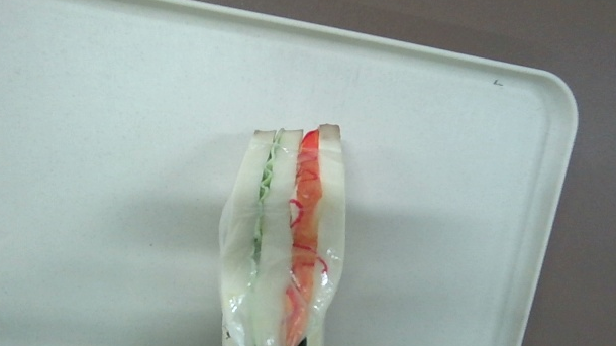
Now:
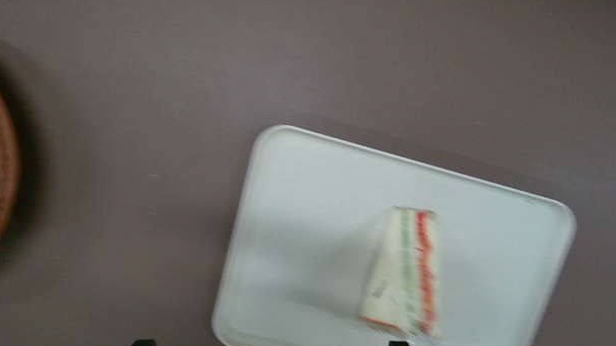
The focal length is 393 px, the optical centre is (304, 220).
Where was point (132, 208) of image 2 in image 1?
out of view
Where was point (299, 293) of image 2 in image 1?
[88, 314]
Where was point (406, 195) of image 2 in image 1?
[261, 92]
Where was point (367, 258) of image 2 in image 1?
[208, 229]
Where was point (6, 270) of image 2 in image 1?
out of view
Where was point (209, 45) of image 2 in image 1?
out of view
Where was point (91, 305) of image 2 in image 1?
out of view
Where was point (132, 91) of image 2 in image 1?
out of view
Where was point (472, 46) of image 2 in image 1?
out of view
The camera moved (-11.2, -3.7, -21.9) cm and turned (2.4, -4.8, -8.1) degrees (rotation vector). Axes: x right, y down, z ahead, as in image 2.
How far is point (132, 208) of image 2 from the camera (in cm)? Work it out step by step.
Same point in image 1: out of view, so can't triangulate
Depth by eye ~ 44.0 cm
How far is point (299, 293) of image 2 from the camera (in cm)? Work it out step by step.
Same point in image 1: (88, 314)
Lens distortion: small
Corrected for the turn = (88, 314) rotated by (-2.4, 4.8, 8.1) degrees = (116, 299)
Shift in x = 116 - 299 = -183 px
Pixels from centre = 116 - 304 = -188 px
Depth = (focal length * move right - pixels from centre * move ahead) / shift = (393 * (-11.2) - (-188) * (-21.9)) / (-183) = (-4401.6 - 4117.2) / (-183) = -8518.8 / (-183) = 46.6 cm
